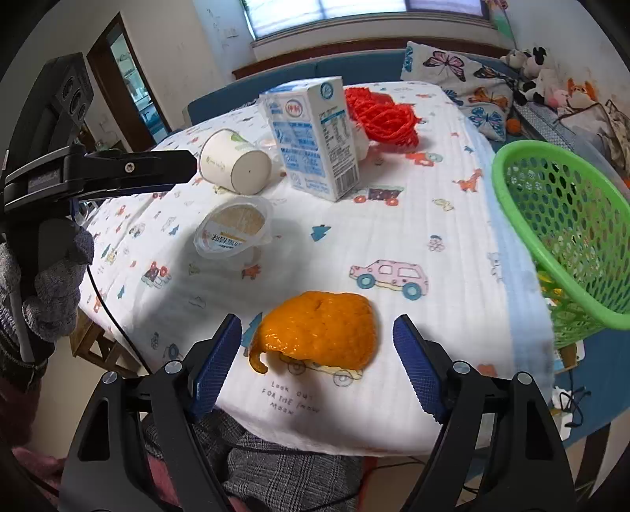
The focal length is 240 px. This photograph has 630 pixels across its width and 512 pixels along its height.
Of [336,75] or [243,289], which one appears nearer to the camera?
[243,289]

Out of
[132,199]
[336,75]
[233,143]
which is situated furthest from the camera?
[336,75]

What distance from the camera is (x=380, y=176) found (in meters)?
0.23

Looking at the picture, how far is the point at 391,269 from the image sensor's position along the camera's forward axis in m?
0.16

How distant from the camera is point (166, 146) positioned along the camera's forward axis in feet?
2.14

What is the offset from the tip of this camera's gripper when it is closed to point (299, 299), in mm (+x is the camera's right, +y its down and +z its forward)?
(-11, -11, 7)

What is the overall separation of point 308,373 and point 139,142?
3.21m

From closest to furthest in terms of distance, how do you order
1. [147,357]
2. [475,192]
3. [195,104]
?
[147,357] < [475,192] < [195,104]

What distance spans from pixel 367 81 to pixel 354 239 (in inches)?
50.02

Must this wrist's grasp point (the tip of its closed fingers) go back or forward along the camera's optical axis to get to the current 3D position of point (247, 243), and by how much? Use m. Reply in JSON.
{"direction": "forward", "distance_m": 0.049}

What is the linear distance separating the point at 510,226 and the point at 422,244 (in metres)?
0.09

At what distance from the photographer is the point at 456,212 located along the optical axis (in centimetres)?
17.7

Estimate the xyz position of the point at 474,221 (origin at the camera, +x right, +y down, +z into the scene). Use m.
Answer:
(0.127, -0.026, 0.166)

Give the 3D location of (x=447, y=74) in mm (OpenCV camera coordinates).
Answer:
(612, -843, 781)

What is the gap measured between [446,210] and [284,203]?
0.501 feet

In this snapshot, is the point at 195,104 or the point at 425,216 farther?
the point at 195,104

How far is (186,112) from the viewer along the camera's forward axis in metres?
1.45

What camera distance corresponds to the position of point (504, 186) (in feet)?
0.56

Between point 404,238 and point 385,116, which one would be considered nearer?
point 404,238

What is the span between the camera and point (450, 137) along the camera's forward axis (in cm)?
25.4

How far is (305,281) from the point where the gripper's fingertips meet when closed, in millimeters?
47

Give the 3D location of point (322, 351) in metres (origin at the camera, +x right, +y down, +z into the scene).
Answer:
(0.002, 0.047, 0.110)

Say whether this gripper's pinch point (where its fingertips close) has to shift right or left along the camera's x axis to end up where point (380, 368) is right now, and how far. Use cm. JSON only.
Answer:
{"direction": "right", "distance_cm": 3.4}

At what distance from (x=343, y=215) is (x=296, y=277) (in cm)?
7.0

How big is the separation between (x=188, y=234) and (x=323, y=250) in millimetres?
167

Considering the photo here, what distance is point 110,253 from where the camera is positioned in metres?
0.29

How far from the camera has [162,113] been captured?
5.290ft
